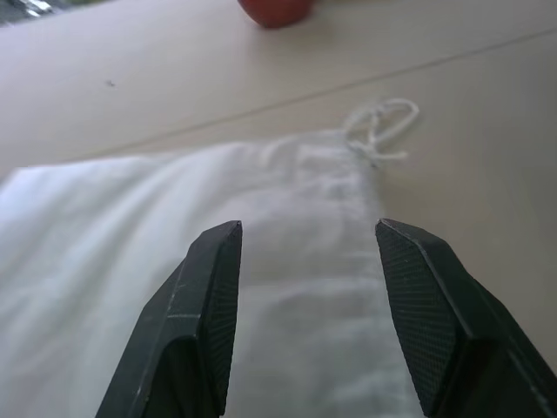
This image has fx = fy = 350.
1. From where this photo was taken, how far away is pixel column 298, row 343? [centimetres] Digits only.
13.0
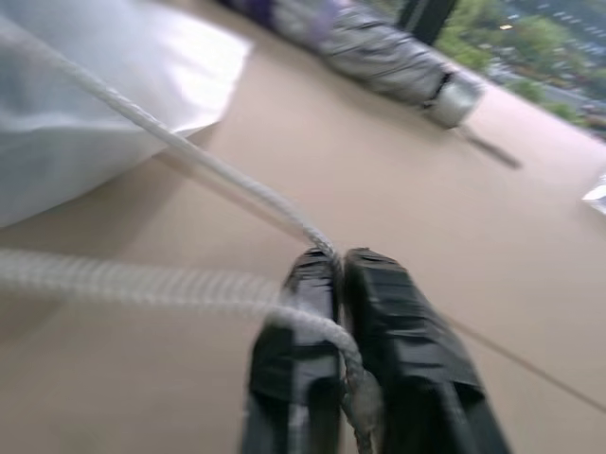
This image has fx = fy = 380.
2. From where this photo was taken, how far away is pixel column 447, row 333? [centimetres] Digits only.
6.5
